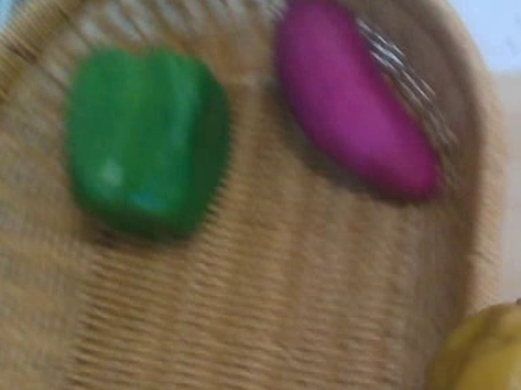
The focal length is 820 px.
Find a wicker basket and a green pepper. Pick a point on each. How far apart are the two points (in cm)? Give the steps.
Wicker basket: pixel (126, 383), depth ≈ 40.7 cm
Green pepper: pixel (149, 115), depth ≈ 37.5 cm
Offset across the image ≈ 12.7 cm
Depth offset = 40.7 - 37.5 = 3.2 cm
Straight-line distance = √(offset across the image² + depth offset²) = √(12.7² + 3.2²) = 13.1 cm
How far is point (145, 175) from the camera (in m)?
0.372
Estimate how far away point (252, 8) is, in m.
0.437
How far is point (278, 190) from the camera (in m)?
0.421
